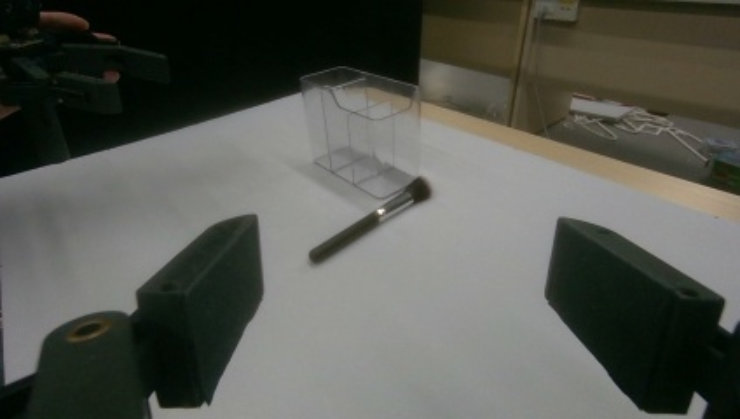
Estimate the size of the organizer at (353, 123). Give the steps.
Actual size ≈ 13.0 cm
Edge pixels: (359, 72), (359, 187)
Size in the image = 187 - 72 = 115 px
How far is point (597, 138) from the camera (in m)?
1.974
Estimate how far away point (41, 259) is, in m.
0.335
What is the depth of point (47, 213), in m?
0.394
